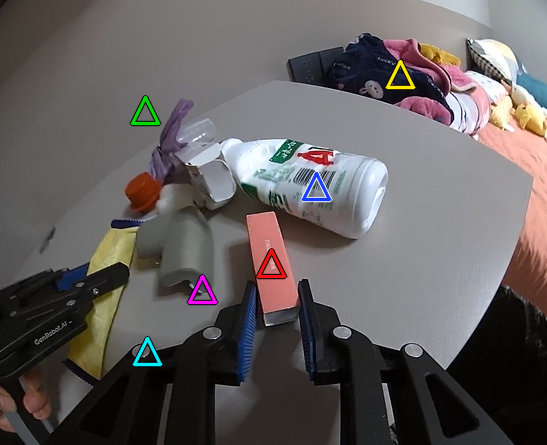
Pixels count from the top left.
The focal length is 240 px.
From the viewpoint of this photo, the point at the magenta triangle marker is 14.4 centimetres away.
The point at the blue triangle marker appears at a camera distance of 13.7 centimetres.
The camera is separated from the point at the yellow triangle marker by 34.6 centimetres.
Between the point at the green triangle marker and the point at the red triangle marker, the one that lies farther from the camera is the point at the green triangle marker.
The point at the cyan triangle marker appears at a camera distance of 6.3 centimetres.
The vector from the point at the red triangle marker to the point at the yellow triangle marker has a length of 45.7 centimetres.
